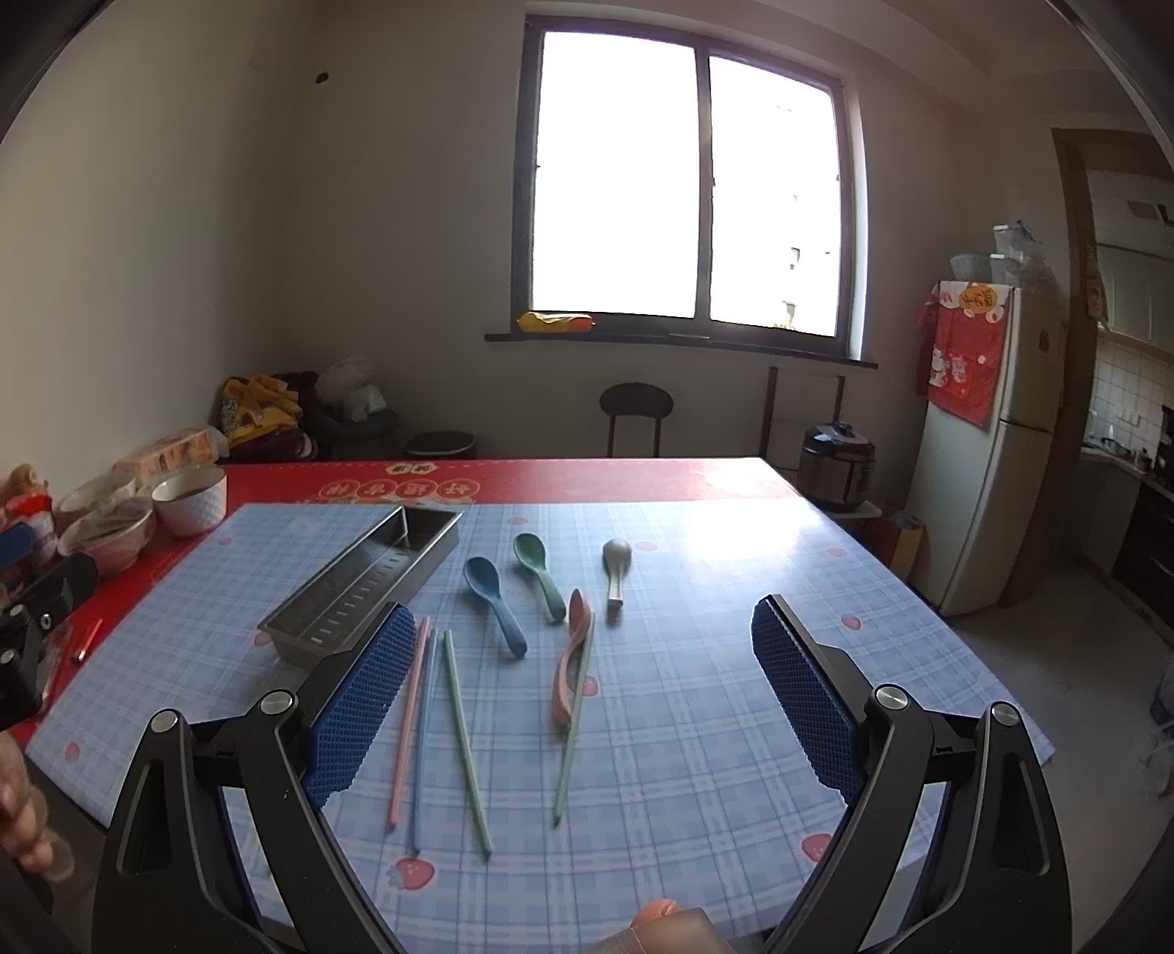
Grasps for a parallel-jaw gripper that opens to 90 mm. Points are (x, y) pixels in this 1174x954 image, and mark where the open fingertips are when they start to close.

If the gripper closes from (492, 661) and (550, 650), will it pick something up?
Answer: No

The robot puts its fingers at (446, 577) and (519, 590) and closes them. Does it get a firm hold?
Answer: Yes

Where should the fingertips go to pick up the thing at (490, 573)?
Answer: [[477, 612], [514, 602]]

